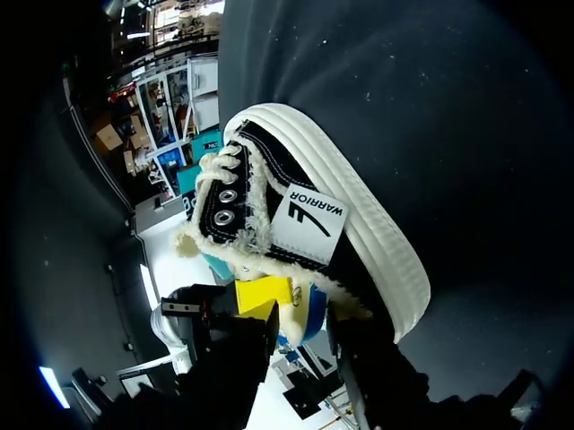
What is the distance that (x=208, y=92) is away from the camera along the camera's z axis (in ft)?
3.467

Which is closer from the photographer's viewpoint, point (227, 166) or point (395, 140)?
point (395, 140)

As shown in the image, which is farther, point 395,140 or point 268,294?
point 268,294

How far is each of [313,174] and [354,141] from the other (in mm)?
35

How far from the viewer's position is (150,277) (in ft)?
8.696

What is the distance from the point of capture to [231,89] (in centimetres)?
26.0

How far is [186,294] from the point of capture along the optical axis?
6.28 inches

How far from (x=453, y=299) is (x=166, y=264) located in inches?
151.81

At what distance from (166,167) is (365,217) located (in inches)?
142.36

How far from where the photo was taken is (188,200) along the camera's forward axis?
35.8 cm

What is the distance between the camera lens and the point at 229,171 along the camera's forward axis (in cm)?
12.6

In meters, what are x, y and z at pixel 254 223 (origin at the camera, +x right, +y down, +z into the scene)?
(-0.024, -0.003, 0.097)

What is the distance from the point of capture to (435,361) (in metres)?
0.097

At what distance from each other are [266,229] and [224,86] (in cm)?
38.5

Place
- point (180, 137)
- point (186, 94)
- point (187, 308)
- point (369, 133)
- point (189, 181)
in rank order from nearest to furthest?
point (369, 133) → point (187, 308) → point (189, 181) → point (186, 94) → point (180, 137)

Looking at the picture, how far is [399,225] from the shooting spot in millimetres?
103

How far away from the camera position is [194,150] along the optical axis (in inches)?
52.69

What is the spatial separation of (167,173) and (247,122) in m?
3.568

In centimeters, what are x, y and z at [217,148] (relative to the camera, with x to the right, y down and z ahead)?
(-72.8, -71.2, 145.5)

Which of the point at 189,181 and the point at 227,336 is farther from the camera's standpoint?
the point at 189,181

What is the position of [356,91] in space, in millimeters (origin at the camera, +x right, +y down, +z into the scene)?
(33, -80, 86)

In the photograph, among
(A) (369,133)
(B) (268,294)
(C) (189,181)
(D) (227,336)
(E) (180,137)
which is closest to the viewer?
(D) (227,336)

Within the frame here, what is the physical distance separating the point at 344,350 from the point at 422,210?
7.8cm
